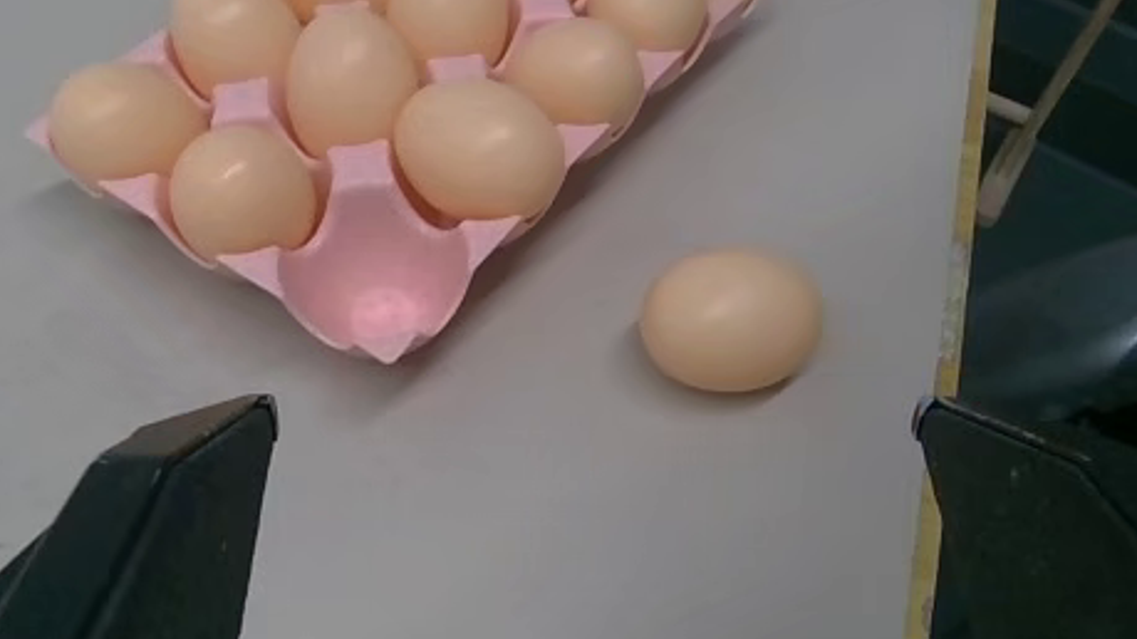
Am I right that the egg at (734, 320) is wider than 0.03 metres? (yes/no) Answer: yes
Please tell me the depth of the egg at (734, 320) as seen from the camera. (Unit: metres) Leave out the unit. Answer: 0.245
